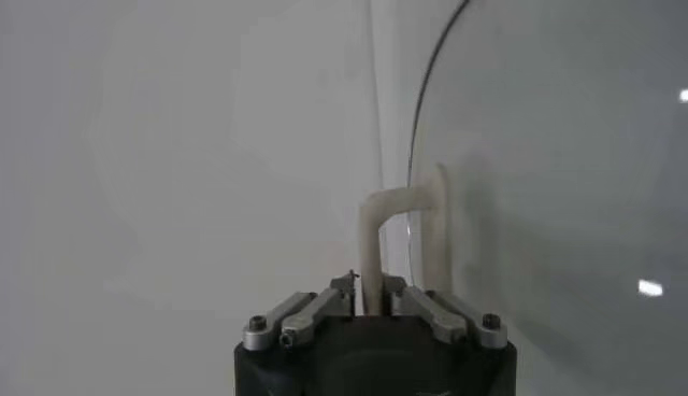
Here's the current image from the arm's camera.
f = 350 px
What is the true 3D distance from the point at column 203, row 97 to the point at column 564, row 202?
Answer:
37.3 centimetres
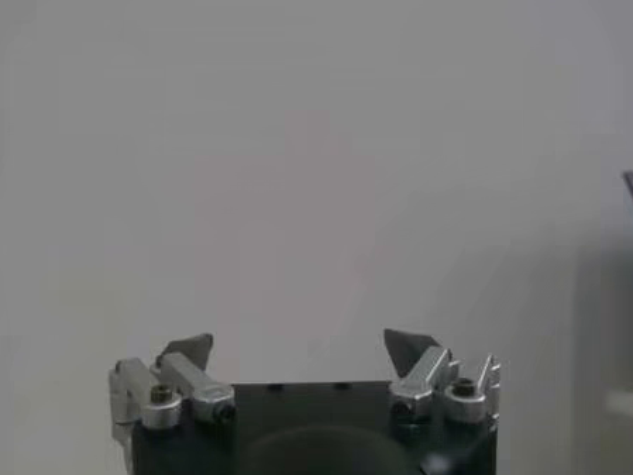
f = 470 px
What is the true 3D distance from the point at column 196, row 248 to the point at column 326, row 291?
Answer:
14.1 centimetres
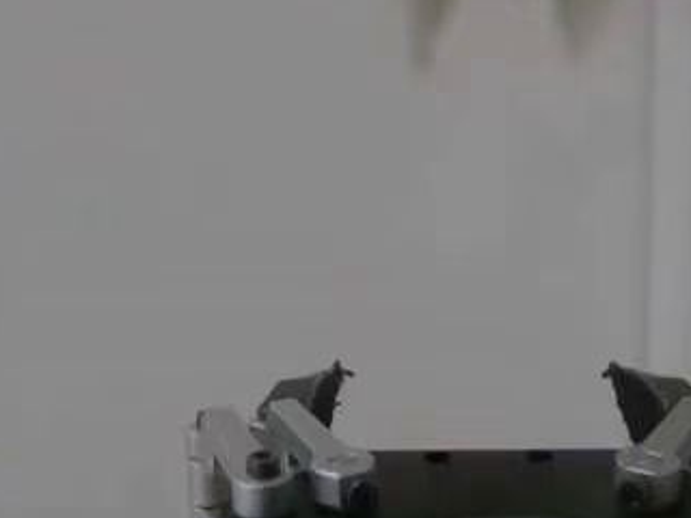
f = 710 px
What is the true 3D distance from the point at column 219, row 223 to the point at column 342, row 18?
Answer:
16.9 centimetres
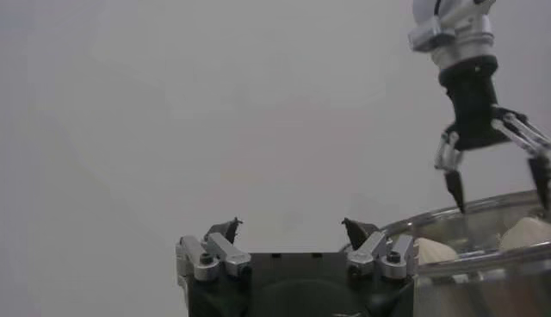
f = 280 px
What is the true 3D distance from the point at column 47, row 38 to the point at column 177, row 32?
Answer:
24.5 centimetres
